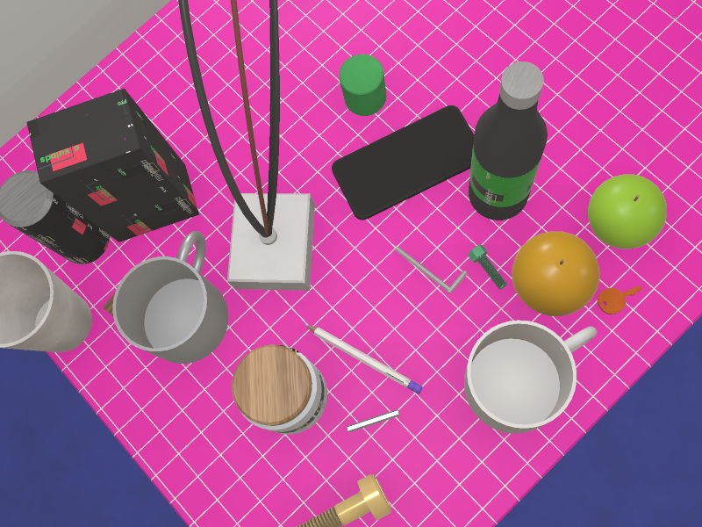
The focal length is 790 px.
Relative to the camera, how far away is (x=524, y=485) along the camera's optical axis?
716 millimetres

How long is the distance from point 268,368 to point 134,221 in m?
0.23

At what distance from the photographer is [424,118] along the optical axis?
813 millimetres

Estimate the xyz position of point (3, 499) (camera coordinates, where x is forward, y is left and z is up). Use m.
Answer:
(1.404, 0.619, -0.419)

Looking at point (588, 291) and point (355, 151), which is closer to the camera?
point (588, 291)

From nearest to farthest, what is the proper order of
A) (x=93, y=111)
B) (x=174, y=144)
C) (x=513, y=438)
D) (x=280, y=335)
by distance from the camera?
(x=93, y=111)
(x=513, y=438)
(x=280, y=335)
(x=174, y=144)

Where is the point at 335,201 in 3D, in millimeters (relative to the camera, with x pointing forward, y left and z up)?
(807, 16, 63)

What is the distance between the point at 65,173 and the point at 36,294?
186 mm

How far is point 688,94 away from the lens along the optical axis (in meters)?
0.80

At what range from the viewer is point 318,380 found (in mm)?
696

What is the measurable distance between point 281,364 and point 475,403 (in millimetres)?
169

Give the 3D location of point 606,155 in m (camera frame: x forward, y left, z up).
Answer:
(0.790, -0.256, 0.108)

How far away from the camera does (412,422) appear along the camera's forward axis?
2.431ft

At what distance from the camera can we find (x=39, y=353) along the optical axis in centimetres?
146.9

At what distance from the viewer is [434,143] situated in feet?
2.64

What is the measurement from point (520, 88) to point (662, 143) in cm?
28.8

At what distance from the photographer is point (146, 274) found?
75.2cm

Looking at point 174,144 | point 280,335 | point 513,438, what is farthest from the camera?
point 174,144

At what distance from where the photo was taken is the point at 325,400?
737 millimetres

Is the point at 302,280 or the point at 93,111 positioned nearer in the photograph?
the point at 93,111

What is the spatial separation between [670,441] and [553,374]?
0.70m

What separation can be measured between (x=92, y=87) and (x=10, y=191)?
21.8cm

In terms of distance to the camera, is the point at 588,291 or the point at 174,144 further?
the point at 174,144
